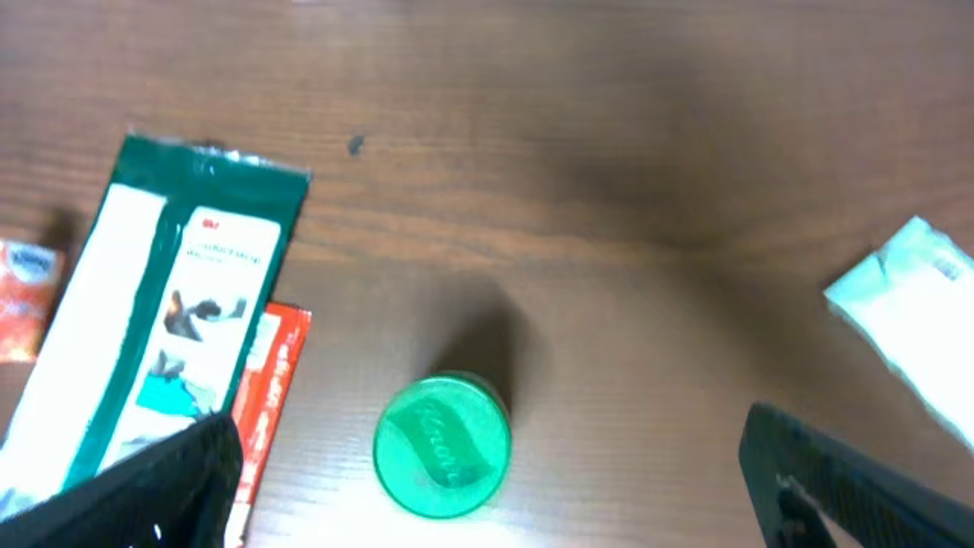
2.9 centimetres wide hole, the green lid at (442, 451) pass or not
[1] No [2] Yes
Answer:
1
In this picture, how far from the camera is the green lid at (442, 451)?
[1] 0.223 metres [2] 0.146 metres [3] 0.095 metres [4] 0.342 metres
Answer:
1
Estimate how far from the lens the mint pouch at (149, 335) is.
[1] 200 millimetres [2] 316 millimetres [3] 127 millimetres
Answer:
2
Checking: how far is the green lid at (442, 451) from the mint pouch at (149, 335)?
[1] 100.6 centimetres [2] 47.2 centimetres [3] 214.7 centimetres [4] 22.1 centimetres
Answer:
4
